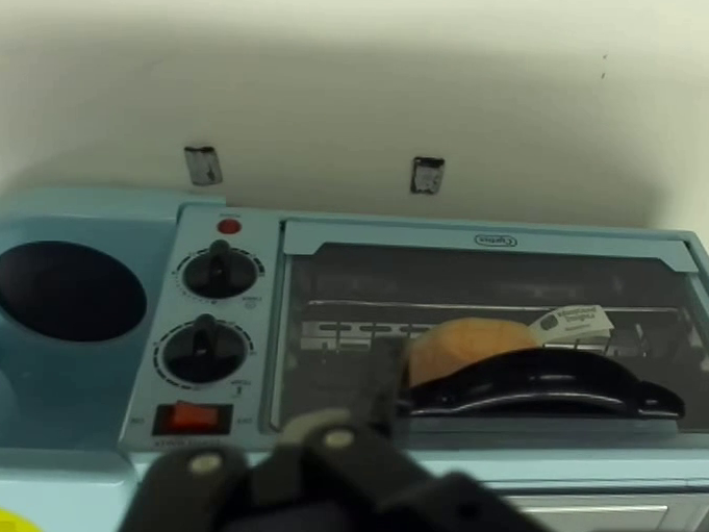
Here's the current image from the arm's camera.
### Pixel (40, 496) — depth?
327 mm

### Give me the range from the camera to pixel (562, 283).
425 mm

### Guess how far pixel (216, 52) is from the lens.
432 mm

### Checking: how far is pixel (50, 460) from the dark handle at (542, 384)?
204 mm

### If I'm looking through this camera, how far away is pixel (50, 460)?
327 mm

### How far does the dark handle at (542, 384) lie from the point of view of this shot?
328 mm

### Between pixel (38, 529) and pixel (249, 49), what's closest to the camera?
pixel (38, 529)

